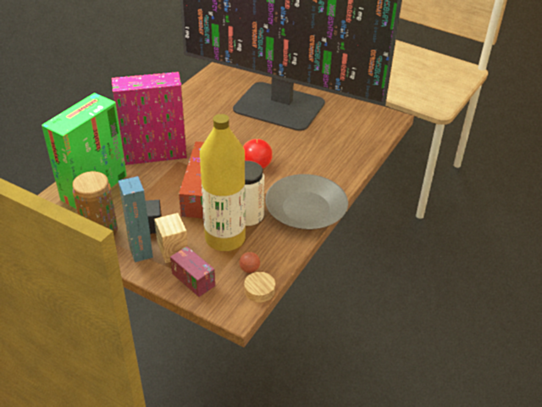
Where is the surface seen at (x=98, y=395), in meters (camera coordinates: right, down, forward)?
(-0.253, 0.282, 0.993)

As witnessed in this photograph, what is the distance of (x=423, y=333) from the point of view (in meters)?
2.172

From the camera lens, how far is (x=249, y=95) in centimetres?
188.7

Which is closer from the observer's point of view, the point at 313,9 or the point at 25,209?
the point at 25,209

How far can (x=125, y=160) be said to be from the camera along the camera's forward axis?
1.650 m

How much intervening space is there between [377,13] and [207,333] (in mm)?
1128

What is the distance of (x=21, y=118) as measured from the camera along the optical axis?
302.5cm

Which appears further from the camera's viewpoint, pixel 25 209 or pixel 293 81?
pixel 293 81

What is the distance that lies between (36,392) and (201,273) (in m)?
0.368

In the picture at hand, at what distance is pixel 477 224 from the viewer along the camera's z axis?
8.410 ft

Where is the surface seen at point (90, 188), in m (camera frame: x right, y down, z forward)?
(-0.367, -0.030, 1.373)

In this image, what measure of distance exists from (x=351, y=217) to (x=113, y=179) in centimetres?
120.1

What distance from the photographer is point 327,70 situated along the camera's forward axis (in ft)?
5.653

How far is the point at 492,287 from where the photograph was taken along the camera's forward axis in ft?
7.636

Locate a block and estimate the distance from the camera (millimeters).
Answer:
(170,235), 1370 millimeters

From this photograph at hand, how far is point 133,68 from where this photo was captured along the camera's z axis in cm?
336.8

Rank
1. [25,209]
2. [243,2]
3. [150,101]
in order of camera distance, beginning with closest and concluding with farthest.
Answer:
[25,209]
[150,101]
[243,2]

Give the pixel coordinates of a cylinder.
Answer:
(259, 287)

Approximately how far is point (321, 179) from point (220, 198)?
0.337 m
